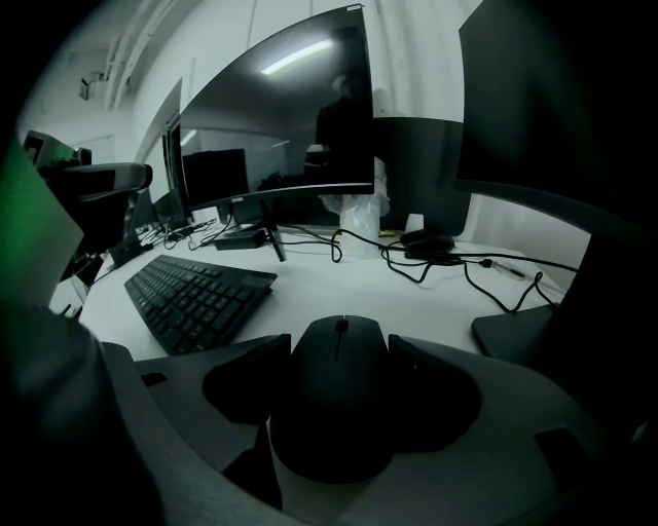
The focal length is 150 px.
Depth of the point at <325, 391> from the viewer?
~0.065 m

Depth of the point at <331, 360> from the viewer?
~0.081 m

Depth of the point at <319, 362> from the viewer?
~0.081 m

Depth of the point at <266, 269> from the viewer?
~0.243 m

Depth of the point at <333, 292> from the viewer?
~0.187 m

Depth of the point at <415, 320> from the viewer?
~0.141 m

Distance of the point at <282, 330> from the lens?
~0.138 m

what is distance between the point at <333, 292> and the point at <325, 391>
~0.125 m

